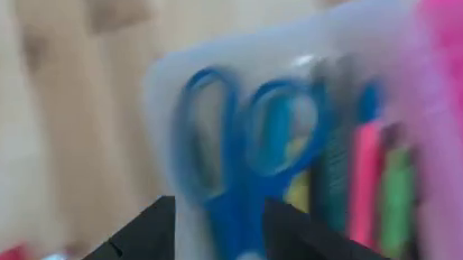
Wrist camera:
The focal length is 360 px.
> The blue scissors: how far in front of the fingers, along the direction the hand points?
6.8 cm
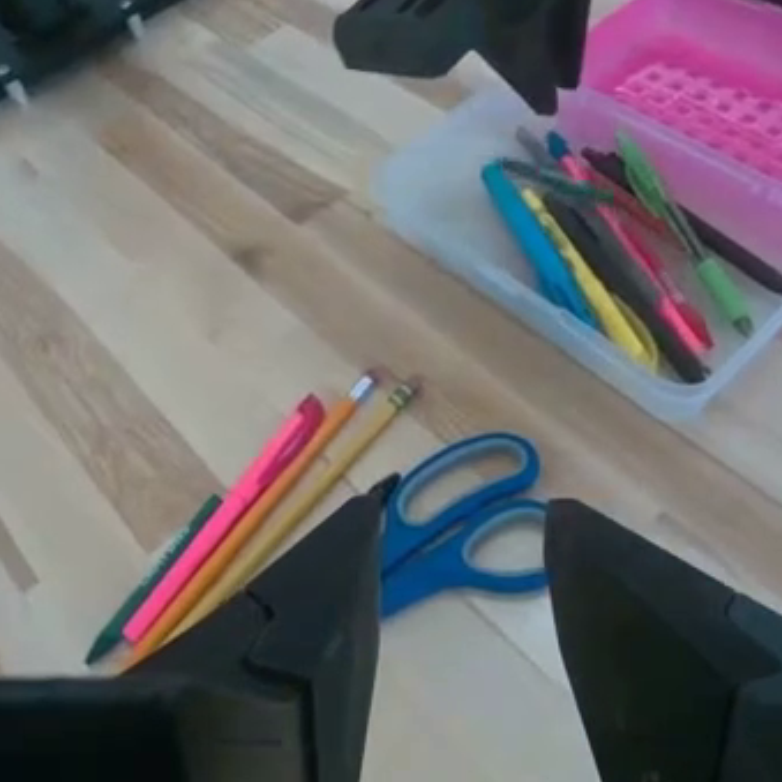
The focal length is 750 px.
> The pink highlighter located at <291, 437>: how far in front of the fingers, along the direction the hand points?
23.1 cm
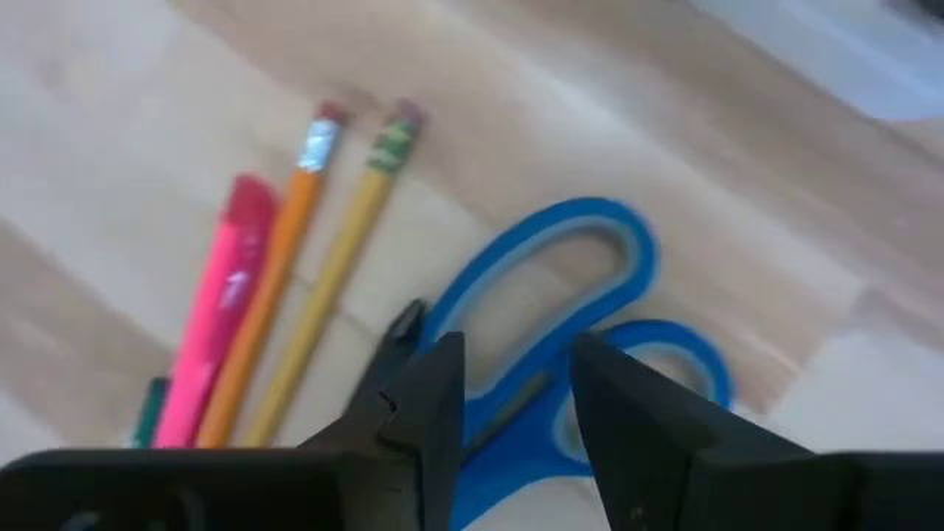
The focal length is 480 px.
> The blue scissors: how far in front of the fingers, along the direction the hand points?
0.5 cm
